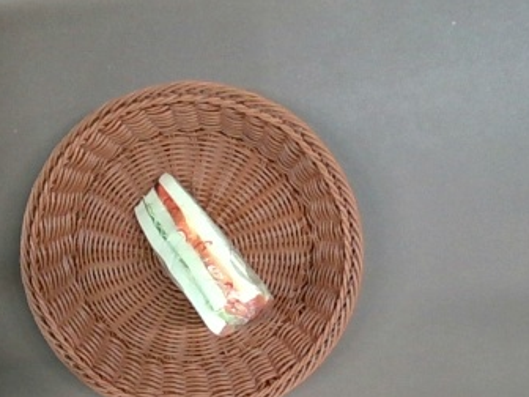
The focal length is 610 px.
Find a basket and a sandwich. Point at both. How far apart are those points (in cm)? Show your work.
Basket: at (70, 323), depth ~ 55.4 cm
Sandwich: at (199, 257), depth ~ 47.9 cm
Offset in the image plane ~ 13.0 cm
Depth offset = 55.4 - 47.9 = 7.5 cm
Straight-line distance = sqrt(offset in the image plane**2 + depth offset**2) = sqrt(13.0**2 + 7.5**2) = 15.0 cm
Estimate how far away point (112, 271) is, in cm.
56.6
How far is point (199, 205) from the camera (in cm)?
50.1
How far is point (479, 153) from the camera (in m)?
0.555
